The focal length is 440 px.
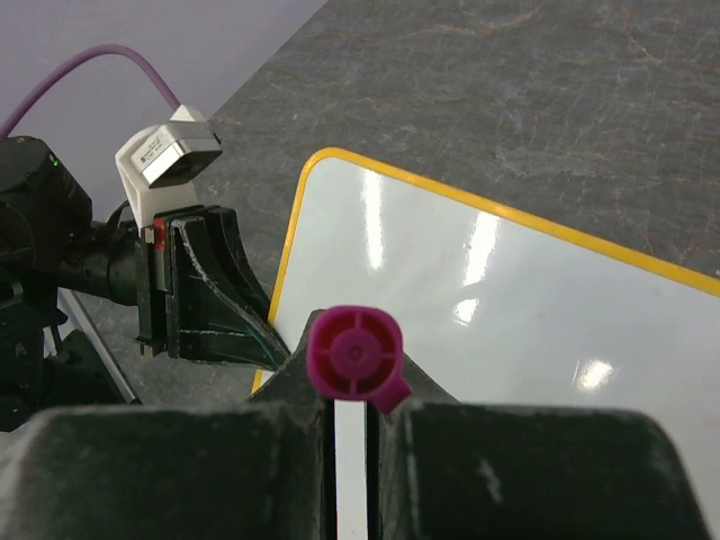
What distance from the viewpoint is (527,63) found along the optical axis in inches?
19.46

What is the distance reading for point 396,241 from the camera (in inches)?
10.45

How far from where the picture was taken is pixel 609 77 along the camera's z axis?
44.6 cm

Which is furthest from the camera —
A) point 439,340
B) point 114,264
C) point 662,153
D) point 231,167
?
point 231,167

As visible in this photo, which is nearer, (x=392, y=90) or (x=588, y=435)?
(x=588, y=435)

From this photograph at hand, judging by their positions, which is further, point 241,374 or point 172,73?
point 172,73

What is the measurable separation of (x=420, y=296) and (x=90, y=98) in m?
0.60

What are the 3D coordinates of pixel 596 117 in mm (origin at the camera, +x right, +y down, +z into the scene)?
(235, -151, 429)

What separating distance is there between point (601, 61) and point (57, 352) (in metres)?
0.70

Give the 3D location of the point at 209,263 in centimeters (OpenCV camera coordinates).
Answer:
(-9.8, -0.5, 29.0)

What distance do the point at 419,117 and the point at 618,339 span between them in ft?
1.28

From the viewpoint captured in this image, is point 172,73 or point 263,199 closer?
point 263,199

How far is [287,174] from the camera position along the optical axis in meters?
0.55

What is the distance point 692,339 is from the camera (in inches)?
6.77

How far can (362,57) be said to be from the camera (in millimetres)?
604

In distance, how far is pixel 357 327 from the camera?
0.07 meters

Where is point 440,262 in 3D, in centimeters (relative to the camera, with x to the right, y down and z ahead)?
(4.6, -0.5, 24.8)

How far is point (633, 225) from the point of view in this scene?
0.37m

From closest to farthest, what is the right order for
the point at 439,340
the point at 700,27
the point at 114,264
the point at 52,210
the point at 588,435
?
the point at 588,435
the point at 439,340
the point at 52,210
the point at 114,264
the point at 700,27

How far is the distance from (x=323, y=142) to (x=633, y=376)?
0.45 meters

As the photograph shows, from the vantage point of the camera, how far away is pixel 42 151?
26.9 centimetres

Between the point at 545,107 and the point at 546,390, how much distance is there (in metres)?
0.35

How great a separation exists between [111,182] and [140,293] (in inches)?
19.33
